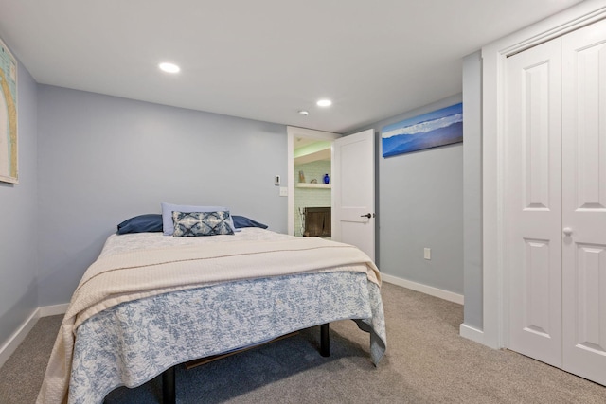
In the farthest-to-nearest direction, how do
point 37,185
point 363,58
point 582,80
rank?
point 37,185 → point 363,58 → point 582,80

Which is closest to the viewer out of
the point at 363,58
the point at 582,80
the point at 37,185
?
the point at 582,80

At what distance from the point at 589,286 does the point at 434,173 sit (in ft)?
5.71

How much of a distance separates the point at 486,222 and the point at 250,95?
2356 mm

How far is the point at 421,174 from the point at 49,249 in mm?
3831

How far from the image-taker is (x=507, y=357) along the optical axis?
184cm

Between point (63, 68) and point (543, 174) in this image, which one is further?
point (63, 68)

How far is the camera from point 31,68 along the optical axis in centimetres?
231

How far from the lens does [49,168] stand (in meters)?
2.64

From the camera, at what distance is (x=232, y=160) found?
356cm

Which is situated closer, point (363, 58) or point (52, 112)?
point (363, 58)

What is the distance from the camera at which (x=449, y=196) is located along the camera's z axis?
300 centimetres

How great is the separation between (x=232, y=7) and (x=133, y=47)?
874mm

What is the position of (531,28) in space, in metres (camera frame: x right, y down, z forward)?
(1.43, -1.09, 1.79)

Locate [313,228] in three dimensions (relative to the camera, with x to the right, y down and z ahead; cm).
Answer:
(26, 63, 682)

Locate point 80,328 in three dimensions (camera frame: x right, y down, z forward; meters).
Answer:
(-0.85, 0.49, 1.09)

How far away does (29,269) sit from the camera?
2.39 metres

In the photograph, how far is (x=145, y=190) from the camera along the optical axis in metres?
3.05

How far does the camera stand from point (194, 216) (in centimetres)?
271

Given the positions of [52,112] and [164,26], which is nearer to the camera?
[164,26]

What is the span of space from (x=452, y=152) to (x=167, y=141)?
3065 millimetres

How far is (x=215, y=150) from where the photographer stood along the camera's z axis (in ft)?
11.3

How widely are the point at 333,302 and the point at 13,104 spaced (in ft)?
8.52
